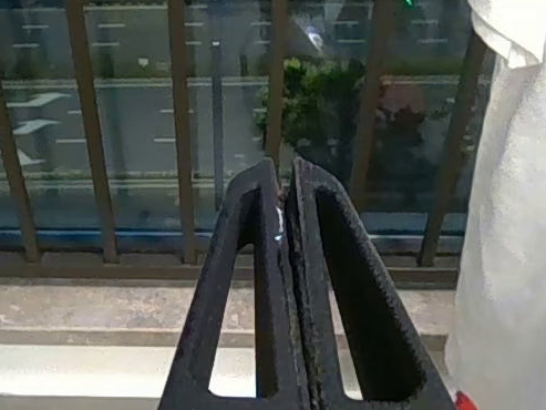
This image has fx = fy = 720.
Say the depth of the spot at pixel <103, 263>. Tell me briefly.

I'd say 1138mm.

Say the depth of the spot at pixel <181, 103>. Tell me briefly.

I'd say 995mm.

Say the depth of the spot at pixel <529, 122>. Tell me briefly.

I'd say 507mm.

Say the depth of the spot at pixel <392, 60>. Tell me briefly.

I'd say 964mm.

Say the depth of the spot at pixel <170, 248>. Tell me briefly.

I'd say 1153mm.

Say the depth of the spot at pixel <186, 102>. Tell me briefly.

I'd say 993mm.

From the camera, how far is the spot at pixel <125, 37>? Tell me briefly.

936mm from the camera.

